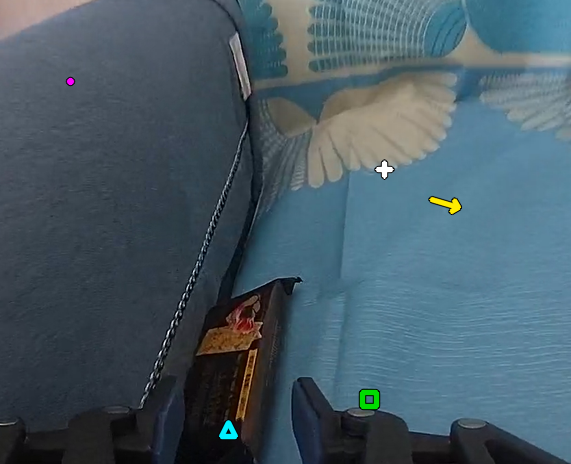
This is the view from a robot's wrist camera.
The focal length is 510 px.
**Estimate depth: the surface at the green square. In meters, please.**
0.196 m

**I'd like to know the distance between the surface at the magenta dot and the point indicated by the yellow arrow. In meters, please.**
0.223 m

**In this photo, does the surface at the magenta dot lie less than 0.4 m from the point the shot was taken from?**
Yes

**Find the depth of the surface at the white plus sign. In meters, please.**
0.342 m

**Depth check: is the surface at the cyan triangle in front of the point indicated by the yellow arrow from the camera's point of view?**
Yes

